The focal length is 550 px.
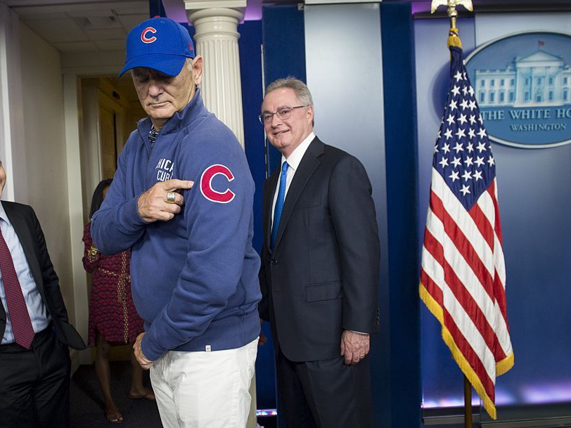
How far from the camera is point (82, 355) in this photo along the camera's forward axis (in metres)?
4.85

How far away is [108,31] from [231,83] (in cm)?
192

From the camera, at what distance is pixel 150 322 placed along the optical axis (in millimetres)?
1418

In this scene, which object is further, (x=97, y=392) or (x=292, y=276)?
(x=97, y=392)

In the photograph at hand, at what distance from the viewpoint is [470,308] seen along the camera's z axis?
2727 mm

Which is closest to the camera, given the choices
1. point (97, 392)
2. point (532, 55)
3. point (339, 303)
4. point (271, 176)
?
point (339, 303)

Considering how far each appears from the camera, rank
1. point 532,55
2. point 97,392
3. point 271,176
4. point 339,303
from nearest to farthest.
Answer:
point 339,303 → point 271,176 → point 532,55 → point 97,392

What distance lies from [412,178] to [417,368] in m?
1.05

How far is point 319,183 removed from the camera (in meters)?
2.27

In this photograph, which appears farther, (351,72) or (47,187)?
(47,187)

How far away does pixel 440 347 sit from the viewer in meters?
3.45

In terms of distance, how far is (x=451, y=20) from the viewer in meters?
2.68

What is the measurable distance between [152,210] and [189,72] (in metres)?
0.37

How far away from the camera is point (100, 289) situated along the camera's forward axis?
3.69 metres

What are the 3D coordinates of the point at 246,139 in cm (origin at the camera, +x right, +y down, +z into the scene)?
(-25, -47, 347)

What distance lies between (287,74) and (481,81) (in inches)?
47.6

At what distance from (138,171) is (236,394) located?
652 mm

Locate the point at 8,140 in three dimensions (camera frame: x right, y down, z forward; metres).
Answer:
(-1.80, -0.48, 3.48)

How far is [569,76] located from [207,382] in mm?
3028

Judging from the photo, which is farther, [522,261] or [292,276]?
[522,261]

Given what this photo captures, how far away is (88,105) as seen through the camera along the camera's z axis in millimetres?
5261

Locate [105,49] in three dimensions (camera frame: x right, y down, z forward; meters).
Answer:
(-1.57, -1.43, 4.72)

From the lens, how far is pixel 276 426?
3.43 m
